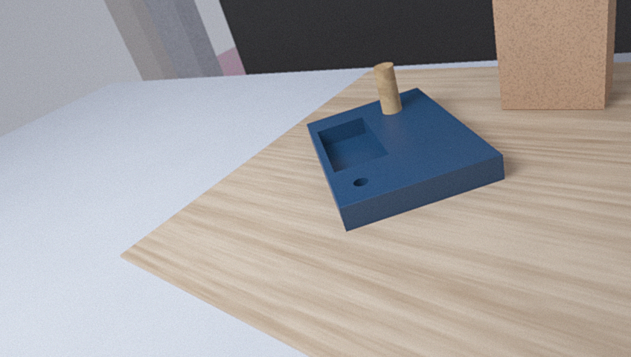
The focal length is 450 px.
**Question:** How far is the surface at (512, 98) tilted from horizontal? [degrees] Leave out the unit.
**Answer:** 90

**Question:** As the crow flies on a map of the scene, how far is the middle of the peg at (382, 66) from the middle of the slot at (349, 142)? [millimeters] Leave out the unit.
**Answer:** 50

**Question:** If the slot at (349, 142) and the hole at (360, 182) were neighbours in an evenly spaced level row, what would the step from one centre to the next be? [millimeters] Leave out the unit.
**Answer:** 56

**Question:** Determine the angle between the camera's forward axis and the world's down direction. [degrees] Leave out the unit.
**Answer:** 61

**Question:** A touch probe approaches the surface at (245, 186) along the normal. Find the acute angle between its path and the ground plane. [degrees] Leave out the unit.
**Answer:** 90

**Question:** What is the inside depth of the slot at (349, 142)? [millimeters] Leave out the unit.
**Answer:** 14

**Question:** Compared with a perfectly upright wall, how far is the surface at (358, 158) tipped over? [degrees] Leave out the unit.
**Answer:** 90

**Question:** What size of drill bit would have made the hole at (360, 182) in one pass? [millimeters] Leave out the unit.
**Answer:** 9

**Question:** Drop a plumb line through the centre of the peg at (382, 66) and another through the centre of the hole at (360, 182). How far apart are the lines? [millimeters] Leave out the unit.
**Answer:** 96

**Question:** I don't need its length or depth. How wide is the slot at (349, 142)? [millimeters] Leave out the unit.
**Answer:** 36

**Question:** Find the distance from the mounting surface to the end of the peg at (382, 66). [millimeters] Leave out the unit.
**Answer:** 34

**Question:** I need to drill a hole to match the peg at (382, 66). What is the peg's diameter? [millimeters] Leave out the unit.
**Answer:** 14

